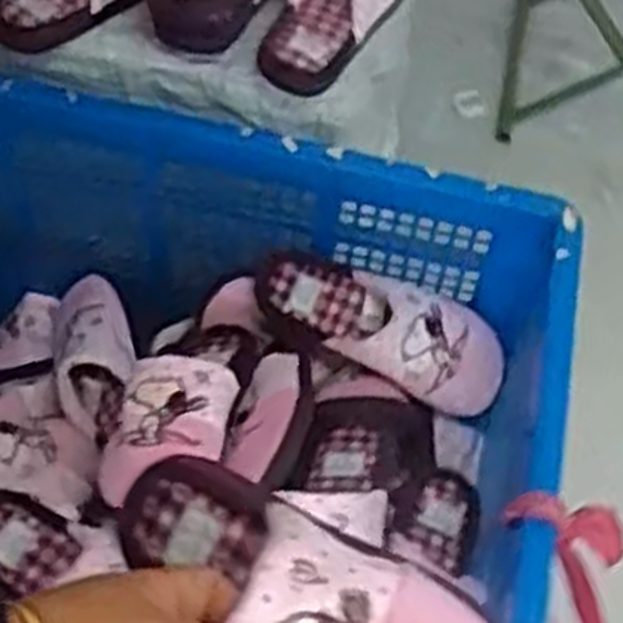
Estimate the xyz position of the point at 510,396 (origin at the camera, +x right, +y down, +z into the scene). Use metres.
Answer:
(0.176, 0.075, 1.027)

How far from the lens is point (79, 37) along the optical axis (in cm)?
103.7

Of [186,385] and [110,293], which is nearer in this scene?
[186,385]

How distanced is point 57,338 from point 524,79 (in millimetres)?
881

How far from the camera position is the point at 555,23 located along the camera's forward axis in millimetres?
1826

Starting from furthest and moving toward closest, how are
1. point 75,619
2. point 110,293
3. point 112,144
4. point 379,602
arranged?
point 110,293
point 112,144
point 379,602
point 75,619

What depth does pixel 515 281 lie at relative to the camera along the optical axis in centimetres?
101.4

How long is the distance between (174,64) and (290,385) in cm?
31.0

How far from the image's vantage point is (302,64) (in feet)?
3.40

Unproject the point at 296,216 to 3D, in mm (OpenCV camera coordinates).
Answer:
(-13, -85, 1043)

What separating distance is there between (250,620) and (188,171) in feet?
1.98

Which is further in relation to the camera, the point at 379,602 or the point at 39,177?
the point at 39,177

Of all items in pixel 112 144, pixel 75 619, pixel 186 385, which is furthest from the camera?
pixel 112 144

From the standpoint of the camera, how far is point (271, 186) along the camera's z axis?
102.2 cm

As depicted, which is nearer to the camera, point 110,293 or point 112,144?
point 112,144

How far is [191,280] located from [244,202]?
0.423 ft

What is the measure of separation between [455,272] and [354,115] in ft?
0.56

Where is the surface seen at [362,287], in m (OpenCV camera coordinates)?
(0.047, -0.022, 1.077)

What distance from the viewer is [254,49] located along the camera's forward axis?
1.05 m

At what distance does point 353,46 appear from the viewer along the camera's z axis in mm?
1051

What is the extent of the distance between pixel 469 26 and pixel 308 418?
125.5cm

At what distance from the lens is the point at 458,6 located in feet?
6.64

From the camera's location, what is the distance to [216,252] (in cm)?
110.2
